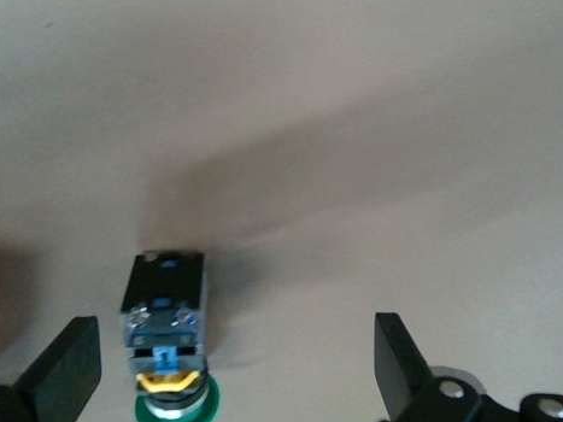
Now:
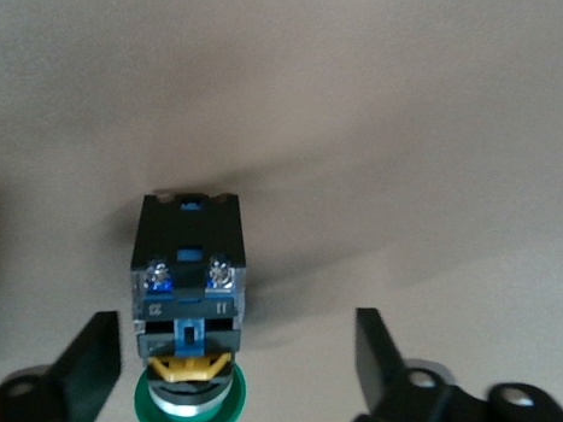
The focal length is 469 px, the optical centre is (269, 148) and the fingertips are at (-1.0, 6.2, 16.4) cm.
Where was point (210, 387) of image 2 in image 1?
[187, 396]
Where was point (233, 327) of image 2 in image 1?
[196, 352]
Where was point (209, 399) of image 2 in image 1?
[188, 405]
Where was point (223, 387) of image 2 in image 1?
[199, 395]
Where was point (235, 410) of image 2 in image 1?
[211, 412]
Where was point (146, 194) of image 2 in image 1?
[137, 254]
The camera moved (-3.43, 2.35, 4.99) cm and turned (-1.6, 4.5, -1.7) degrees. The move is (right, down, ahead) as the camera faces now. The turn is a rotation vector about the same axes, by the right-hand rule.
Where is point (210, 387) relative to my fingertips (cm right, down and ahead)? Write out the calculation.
In image 1: (187, 396)
Lens distortion: small
With the camera's turn undone = (187, 396) rotated by (1.6, -4.5, 1.7) degrees = (143, 381)
Disparity in x = 143 - 210 = -67 px
Pixels from centre = 143 - 269 = -126 px
Depth = (focal length * move right - pixels from centre * move ahead) / disparity = (469 * (-3.43) - (-126) * 4.99) / (-67) = (-1608.67 - (-628.74)) / (-67) = -979.93 / (-67) = 14.6 cm
Right of the camera = (x - centre x) * depth / focal length = (210 - 269) * 14.6 / 469 = -1.8 cm
Down from the camera = (y - centre y) * depth / focal length = (387 - 148) * 14.6 / 469 = 7.4 cm
Offset = (right, down, depth) - fingertips = (-1.8, 7.4, 14.6) - (-1.0, 6.2, 16.4) = (-0.8, 1.2, -1.8) cm
Between the fingers? maybe
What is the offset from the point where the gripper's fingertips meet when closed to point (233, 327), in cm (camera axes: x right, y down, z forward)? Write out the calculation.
In image 1: (196, 352)
Lens distortion: small
With the camera's turn undone = (196, 352) rotated by (1.6, -4.5, 1.7) degrees = (153, 337)
Disparity in x = 153 - 233 = -80 px
Pixels from centre = 153 - 269 = -116 px
Depth = (focal length * move right - pixels from centre * move ahead) / disparity = (469 * (-3.43) - (-116) * 4.99) / (-80) = (-1608.67 - (-578.84)) / (-80) = -1029.83 / (-80) = 12.9 cm
Right of the camera = (x - centre x) * depth / focal length = (233 - 269) * 12.9 / 469 = -1.0 cm
Down from the camera = (y - centre y) * depth / focal length = (327 - 148) * 12.9 / 469 = 4.9 cm
Offset = (right, down, depth) - fingertips = (-1.0, 4.9, 12.9) - (-1.0, 6.2, 16.4) = (0.0, -1.3, -3.5) cm
Between the fingers? maybe
